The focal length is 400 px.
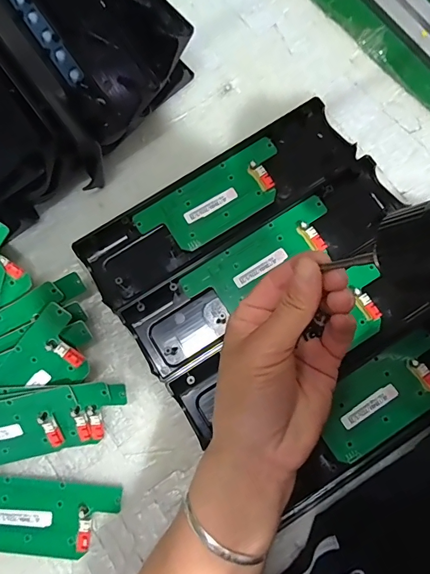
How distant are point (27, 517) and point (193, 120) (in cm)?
36.0

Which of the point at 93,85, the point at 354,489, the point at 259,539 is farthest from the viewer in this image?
the point at 93,85

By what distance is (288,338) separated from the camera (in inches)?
8.02

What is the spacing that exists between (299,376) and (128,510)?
187mm

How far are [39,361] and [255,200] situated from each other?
0.22 meters

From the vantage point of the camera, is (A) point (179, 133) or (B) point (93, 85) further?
(A) point (179, 133)

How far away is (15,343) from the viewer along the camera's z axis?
30.3 centimetres

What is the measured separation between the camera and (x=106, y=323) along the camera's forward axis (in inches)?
13.34

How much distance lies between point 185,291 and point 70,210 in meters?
0.13

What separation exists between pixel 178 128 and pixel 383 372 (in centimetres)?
27.7

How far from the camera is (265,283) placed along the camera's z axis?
234 millimetres

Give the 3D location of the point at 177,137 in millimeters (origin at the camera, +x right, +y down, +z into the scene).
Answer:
(-35, -138, 367)

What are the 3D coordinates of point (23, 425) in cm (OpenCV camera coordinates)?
(-14.7, 10.6, 30.6)

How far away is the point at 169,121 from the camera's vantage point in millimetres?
370

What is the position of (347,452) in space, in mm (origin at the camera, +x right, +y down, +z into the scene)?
(100, 125, 302)

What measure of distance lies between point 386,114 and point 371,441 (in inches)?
11.22

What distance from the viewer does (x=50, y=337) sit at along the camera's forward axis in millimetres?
297

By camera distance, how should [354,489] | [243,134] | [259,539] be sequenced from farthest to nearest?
[243,134] → [354,489] → [259,539]

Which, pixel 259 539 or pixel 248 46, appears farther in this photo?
pixel 248 46

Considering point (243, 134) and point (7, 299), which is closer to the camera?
point (7, 299)

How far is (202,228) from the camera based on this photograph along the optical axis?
34.0cm

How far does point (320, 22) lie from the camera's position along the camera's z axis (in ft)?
1.26

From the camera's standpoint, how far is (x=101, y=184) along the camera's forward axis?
0.36 m
